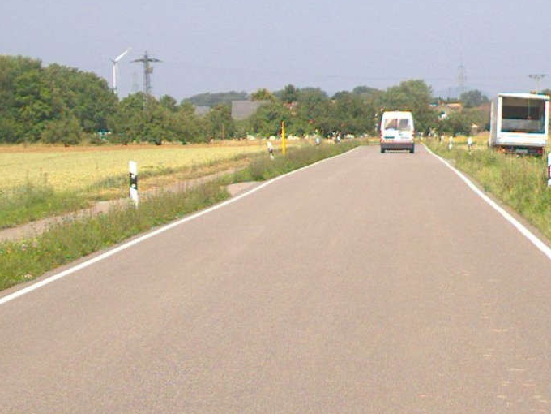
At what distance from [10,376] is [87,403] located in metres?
2.21

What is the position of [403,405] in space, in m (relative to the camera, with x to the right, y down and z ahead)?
(0.69, 1.05, 14.84)

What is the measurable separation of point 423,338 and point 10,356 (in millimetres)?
2889

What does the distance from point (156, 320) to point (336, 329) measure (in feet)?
8.16

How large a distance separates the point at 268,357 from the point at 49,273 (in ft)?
39.6

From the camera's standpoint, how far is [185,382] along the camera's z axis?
16.4 metres

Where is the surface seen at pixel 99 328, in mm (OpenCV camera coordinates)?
(-1367, 938, 21723)

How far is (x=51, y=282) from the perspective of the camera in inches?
1122

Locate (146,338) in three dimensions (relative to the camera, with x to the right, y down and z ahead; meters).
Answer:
(-0.95, 0.95, 20.49)

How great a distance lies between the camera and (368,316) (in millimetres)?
21586

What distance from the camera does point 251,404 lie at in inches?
589

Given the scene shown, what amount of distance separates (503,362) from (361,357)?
0.94m

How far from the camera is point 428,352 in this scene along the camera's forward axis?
18179 millimetres

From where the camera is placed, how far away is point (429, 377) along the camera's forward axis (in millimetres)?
16662

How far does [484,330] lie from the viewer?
2018 centimetres

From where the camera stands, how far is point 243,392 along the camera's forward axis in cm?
1572

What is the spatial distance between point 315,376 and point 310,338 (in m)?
2.87

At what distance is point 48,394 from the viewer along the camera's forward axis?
16296 mm
